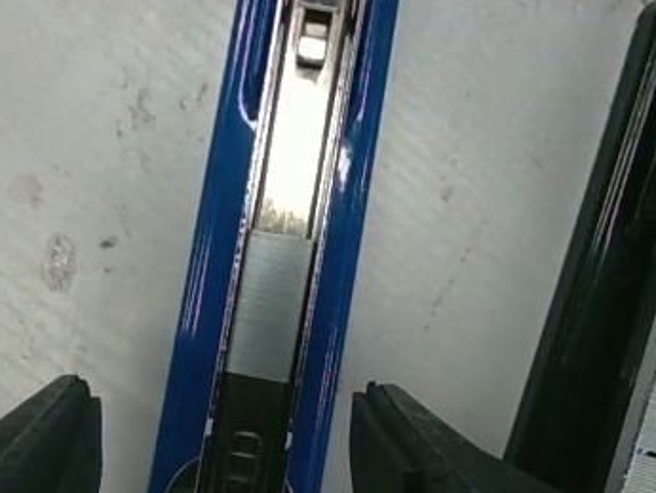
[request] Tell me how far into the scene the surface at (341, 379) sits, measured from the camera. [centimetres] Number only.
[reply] 18.0
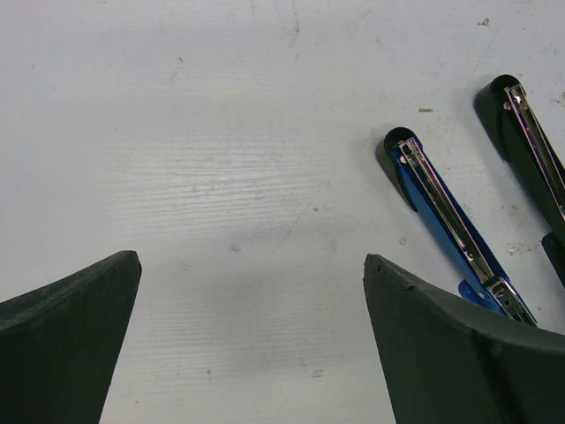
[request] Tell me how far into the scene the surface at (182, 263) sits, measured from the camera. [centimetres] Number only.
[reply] 29.4
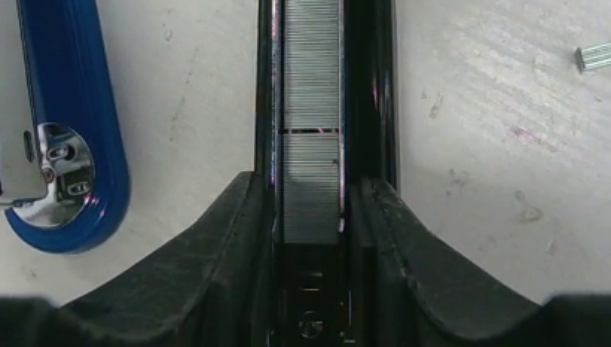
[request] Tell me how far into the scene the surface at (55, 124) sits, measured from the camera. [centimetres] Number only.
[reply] 17.8
